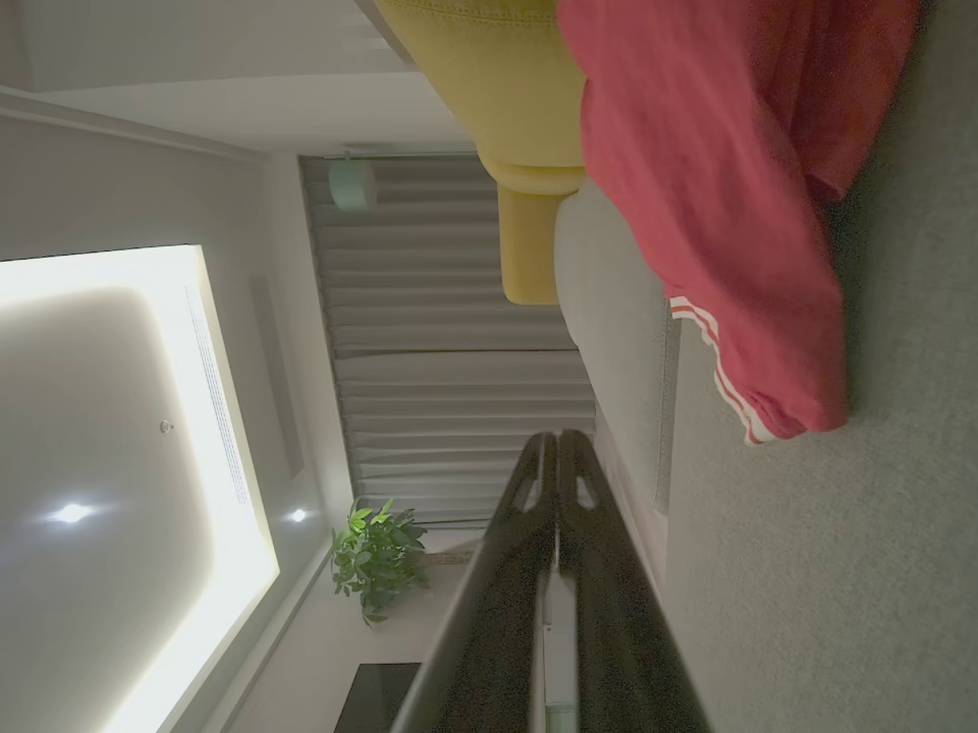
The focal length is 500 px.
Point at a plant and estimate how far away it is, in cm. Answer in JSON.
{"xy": [377, 551], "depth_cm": 360.2}
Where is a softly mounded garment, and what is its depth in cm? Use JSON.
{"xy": [740, 88], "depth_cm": 15.0}
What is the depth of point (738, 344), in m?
0.20
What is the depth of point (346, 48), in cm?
159.0
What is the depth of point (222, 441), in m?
2.96
